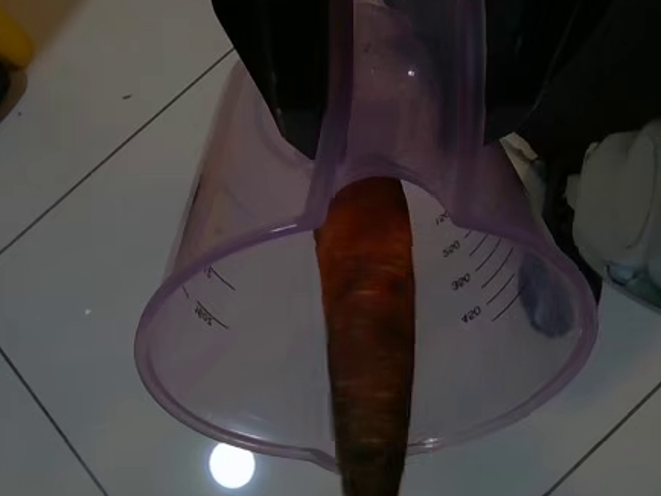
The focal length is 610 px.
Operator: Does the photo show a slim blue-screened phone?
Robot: No.
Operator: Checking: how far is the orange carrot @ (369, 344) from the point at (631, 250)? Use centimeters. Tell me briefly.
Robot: Close to 31 cm.
